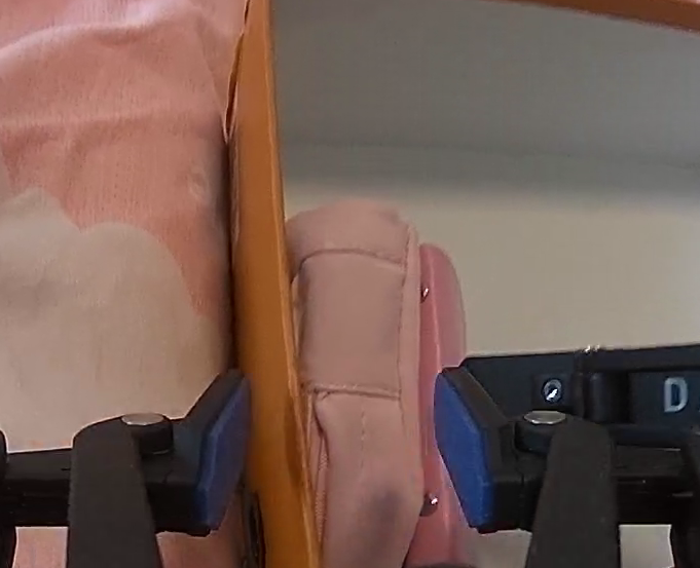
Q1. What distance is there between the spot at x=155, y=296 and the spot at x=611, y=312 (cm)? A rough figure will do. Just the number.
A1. 21

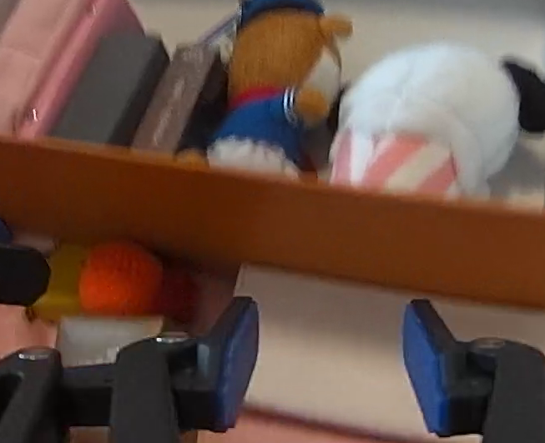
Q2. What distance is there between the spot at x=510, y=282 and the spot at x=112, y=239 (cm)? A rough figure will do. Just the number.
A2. 18

